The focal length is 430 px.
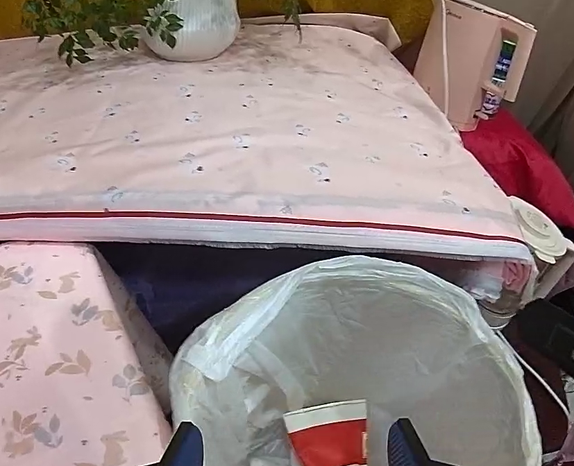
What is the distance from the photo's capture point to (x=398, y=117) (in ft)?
1.893

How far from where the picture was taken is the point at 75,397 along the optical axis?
238mm

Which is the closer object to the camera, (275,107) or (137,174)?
(137,174)

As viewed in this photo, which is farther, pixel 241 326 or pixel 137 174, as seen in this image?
pixel 137 174

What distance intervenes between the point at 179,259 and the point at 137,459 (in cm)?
21.5

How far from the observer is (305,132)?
48.4 centimetres

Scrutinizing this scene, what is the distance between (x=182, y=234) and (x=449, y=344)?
24.1 cm

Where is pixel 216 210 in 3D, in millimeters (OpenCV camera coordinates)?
(-59, -20, 356)

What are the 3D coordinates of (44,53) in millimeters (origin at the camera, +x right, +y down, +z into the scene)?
(-474, -384, 702)

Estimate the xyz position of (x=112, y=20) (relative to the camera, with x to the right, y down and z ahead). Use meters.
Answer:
(-0.258, -0.334, 0.553)

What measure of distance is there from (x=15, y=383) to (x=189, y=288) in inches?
8.36

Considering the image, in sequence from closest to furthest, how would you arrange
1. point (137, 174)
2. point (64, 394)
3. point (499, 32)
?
1. point (64, 394)
2. point (137, 174)
3. point (499, 32)

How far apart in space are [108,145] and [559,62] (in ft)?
3.270

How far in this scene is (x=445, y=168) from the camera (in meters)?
0.474

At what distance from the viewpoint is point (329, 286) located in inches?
13.09

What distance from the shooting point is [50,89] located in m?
0.543

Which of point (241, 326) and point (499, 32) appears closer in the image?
point (241, 326)

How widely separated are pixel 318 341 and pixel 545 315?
0.841 ft

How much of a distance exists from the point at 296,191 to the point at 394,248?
0.101 meters

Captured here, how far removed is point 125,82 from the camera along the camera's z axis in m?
0.563

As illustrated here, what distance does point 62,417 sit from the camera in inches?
8.87

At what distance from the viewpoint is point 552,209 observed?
714 mm

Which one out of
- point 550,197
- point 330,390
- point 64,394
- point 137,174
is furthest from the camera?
point 550,197
